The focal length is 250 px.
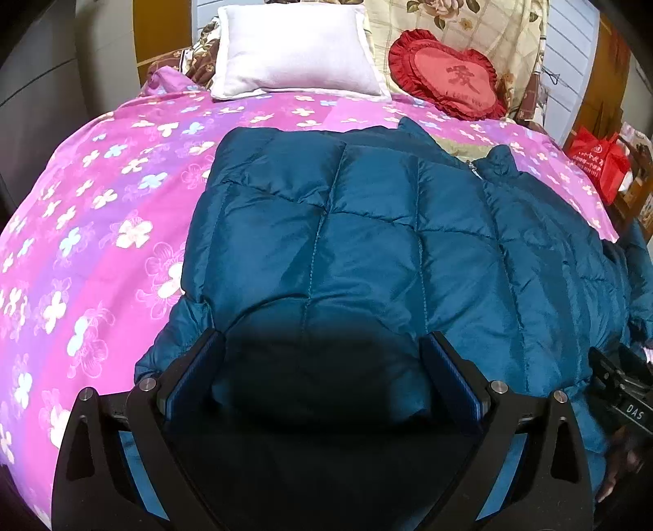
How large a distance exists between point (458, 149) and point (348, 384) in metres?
0.34

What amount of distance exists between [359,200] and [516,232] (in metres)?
0.12

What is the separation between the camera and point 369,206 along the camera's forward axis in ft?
0.49

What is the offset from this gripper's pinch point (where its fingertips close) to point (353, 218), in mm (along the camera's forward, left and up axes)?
(13, -18, 64)

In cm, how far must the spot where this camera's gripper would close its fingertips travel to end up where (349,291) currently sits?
2.9

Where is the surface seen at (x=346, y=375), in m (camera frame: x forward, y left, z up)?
(0.101, -0.010, -0.045)

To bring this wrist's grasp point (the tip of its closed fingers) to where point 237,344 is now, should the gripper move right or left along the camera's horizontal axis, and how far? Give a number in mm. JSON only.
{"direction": "left", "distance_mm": 38}

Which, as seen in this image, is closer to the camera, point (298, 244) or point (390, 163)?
point (298, 244)

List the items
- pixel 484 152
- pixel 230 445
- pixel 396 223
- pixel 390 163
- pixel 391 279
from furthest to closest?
1. pixel 484 152
2. pixel 390 163
3. pixel 396 223
4. pixel 391 279
5. pixel 230 445

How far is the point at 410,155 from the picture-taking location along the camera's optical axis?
0.19m

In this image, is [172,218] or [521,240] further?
[172,218]

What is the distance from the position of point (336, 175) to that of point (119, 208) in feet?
0.76

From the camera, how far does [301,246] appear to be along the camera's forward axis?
12.9cm

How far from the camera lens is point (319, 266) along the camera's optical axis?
0.13 m

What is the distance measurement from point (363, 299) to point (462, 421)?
0.235 feet

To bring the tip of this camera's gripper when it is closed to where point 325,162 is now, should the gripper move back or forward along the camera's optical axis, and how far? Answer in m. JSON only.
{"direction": "forward", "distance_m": 0.037}

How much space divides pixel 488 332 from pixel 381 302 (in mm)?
62

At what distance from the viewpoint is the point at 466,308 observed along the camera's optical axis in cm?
11.6

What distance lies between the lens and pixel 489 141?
0.42 metres

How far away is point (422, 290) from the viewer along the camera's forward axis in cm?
12.6

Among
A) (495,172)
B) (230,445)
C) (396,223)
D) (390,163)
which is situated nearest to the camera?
(230,445)

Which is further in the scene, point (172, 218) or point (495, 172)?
point (495, 172)

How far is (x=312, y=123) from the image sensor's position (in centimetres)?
33.3

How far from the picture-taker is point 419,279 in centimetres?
12.9

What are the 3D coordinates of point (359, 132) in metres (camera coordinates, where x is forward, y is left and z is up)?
(0.244, -0.040, 0.148)

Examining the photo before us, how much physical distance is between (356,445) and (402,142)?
0.27m

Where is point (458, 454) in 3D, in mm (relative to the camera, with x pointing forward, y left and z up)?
(83, -65, -89)
